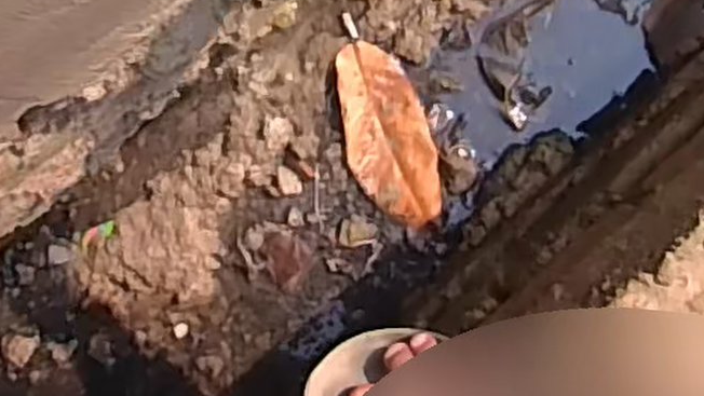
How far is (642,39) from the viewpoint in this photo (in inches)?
36.05

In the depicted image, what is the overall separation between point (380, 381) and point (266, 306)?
0.391m

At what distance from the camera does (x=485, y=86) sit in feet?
3.024

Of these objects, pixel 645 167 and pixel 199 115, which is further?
pixel 199 115

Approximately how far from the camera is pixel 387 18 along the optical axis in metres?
0.912

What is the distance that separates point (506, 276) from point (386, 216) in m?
0.212

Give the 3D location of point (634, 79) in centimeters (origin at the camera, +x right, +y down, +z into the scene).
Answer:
(31.0, -13.0, 91.8)

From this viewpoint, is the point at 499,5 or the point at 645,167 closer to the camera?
the point at 645,167

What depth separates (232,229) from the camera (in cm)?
91.4

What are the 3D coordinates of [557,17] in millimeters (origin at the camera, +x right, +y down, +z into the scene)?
(227, -199, 918)

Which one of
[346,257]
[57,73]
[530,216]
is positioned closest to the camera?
[57,73]

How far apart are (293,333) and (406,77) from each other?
300 mm

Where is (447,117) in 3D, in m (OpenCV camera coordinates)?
(0.104, -0.089, 0.921)

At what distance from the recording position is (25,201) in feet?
2.147

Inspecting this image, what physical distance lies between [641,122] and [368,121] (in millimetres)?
284

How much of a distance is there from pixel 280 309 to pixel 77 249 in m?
0.221

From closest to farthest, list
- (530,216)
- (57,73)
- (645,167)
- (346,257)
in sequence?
(57,73)
(645,167)
(530,216)
(346,257)

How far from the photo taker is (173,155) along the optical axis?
0.922 meters

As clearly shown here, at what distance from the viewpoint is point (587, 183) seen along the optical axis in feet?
2.606

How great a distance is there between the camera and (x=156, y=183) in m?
0.913

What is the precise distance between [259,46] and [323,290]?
0.269 m

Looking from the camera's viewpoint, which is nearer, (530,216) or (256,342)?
(530,216)

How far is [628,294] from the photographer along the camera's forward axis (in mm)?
554
